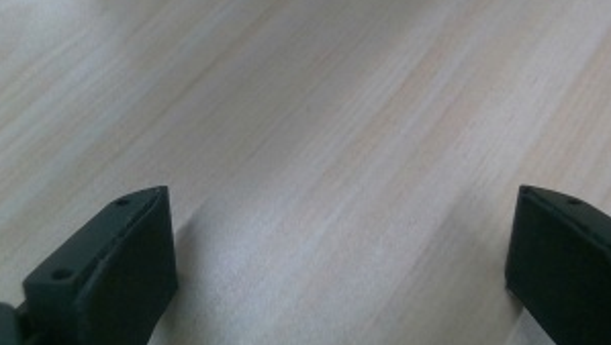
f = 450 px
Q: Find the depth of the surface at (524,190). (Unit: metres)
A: 0.086 metres
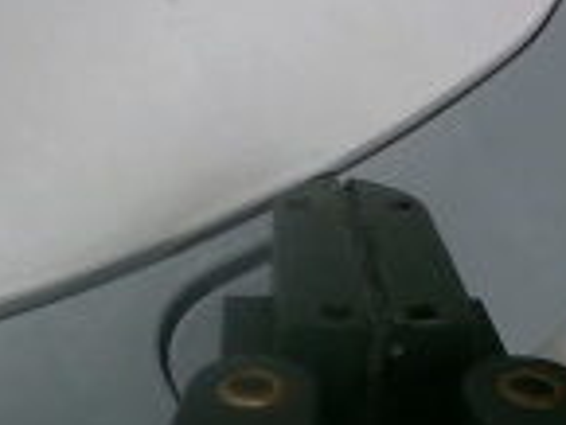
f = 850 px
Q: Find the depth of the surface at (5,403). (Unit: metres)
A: 0.103 metres
